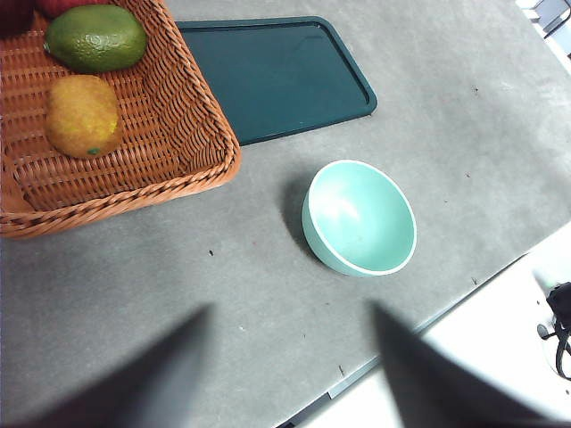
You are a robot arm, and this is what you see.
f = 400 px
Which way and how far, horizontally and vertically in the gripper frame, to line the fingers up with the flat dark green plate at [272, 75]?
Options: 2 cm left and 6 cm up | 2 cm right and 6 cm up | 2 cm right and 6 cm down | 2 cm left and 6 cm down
2 cm left and 6 cm up
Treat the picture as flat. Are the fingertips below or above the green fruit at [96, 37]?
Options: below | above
below
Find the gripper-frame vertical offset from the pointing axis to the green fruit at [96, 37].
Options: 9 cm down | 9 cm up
9 cm up
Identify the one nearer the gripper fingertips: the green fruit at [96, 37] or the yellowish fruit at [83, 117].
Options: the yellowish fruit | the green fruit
the yellowish fruit
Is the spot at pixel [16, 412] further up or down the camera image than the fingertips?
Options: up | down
down
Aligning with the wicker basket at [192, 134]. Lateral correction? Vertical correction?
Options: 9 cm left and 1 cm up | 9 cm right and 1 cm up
9 cm left and 1 cm up
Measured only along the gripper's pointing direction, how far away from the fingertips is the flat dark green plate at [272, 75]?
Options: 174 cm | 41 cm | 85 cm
41 cm
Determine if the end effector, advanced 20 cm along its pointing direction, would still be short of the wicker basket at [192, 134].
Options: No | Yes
Yes
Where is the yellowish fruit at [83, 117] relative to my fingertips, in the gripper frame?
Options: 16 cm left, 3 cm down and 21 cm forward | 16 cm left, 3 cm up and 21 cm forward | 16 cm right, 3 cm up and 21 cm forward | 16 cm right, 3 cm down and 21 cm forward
16 cm left, 3 cm up and 21 cm forward
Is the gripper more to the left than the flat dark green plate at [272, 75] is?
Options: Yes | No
No
